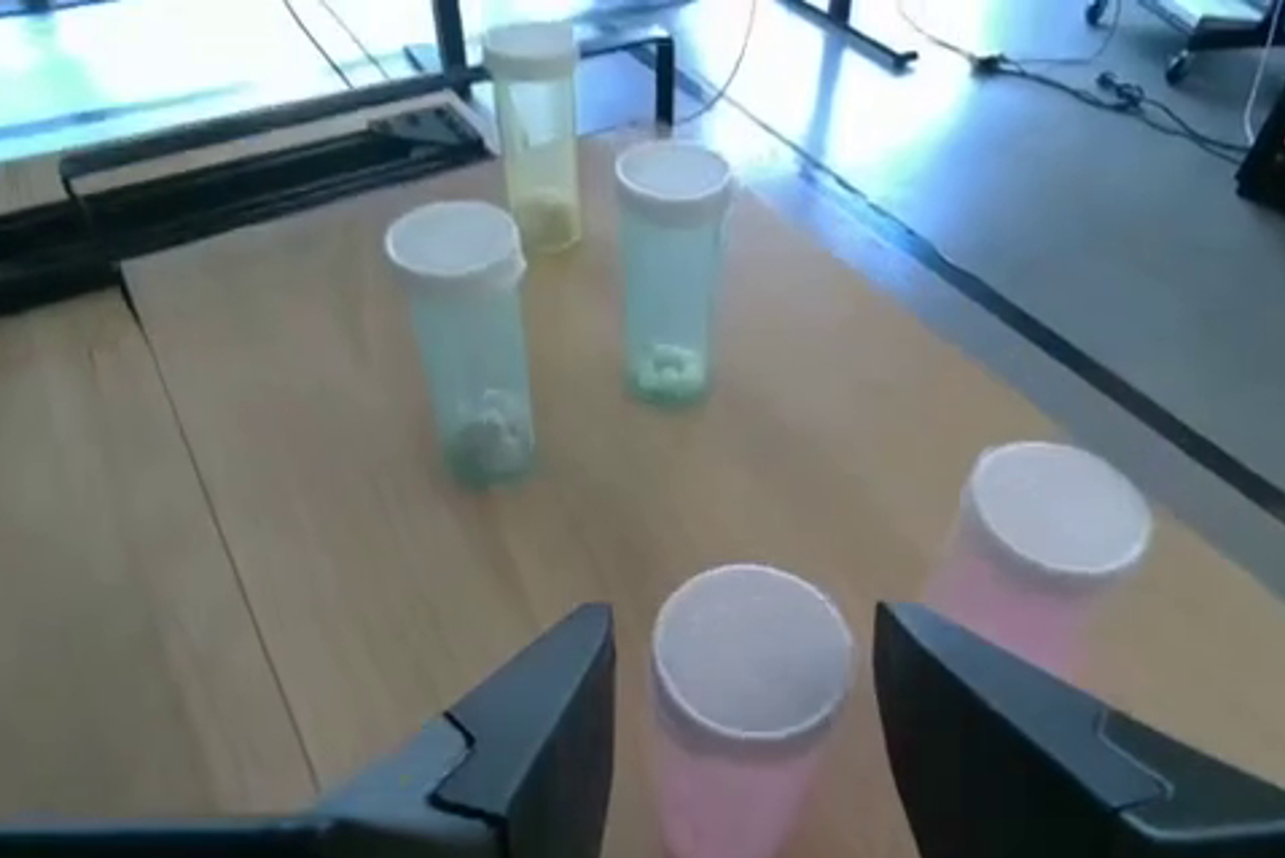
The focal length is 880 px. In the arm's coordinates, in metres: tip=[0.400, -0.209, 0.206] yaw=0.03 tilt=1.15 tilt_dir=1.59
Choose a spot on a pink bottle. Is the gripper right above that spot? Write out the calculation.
Pink bottle: pixel (751, 633)
Going straight down, the gripper lands at: (761, 645)
Gap right in the image: about -0.001 m
Gap up in the image: about 0.002 m
Image right, in the arm's axes = (cos(yaw), sin(yaw)) = (cos(0.03), sin(0.03)) = (1.000, 0.030)
Image up, in the arm's axes = (-sin(yaw), cos(yaw)) = (-0.030, 1.000)
Move = gap right * image right + gap up * image up = -0.001 * (1.000, 0.030) + 0.002 * (-0.030, 1.000) = (-0.001, 0.002) m
Target = tip + move = (0.400, -0.209) + (-0.001, 0.002) = (0.399, -0.207) m
Distance to move = sqrt((-0.001)^2 + 0.002^2) = 0.002 m
Lined up (within 0.02 m)? 0.002 < 0.02, so yes
